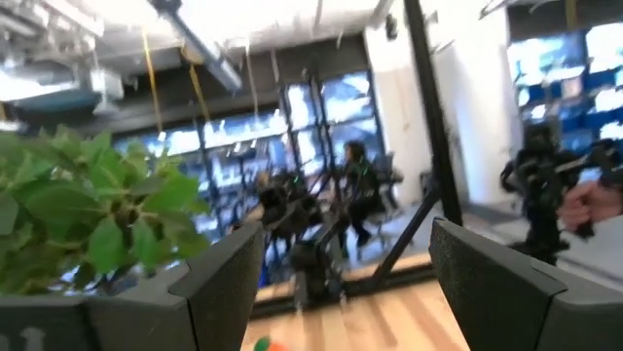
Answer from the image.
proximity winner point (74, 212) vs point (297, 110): point (74, 212)
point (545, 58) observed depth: 4.19 m
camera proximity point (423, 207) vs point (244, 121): point (423, 207)
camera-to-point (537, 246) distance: 0.81 m
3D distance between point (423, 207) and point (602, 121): 4.93 m
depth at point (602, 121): 4.13 m
